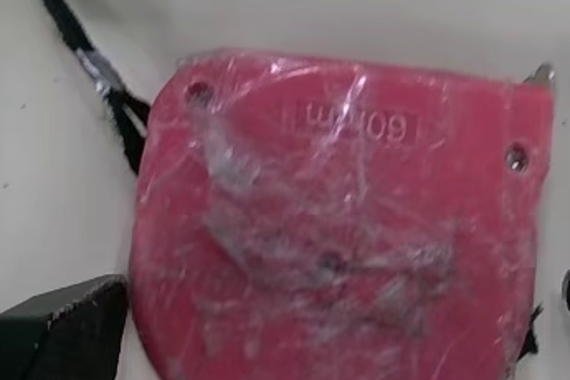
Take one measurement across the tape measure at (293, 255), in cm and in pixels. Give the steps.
Real span: about 5.6 cm
Opposite edges: (132, 236), (532, 284)
Apparent span = sqrt((532 - 132)^2 + (284 - 236)^2) = 403 px
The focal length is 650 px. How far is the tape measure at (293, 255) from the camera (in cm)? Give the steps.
Distance = focal length * real span / apparent span = 650 * 5.6 / 403 = 9.0 cm
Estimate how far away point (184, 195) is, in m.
0.089
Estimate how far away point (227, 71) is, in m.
0.089
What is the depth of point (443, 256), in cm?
8.8
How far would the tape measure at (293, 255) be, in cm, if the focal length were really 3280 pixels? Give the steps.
Distance = focal length * real span / apparent span = 3280 * 5.6 / 403 = 45.6 cm
